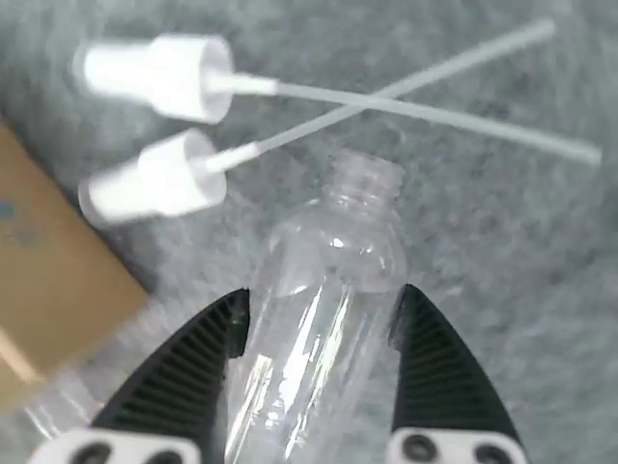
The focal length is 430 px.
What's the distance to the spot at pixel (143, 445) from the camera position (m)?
0.074
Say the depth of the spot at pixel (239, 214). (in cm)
15.0
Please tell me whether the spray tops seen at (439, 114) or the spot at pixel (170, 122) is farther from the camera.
spot at pixel (170, 122)
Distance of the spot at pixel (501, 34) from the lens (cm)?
11.9
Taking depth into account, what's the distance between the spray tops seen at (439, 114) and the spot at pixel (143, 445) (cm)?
10.9
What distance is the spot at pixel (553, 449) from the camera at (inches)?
5.7
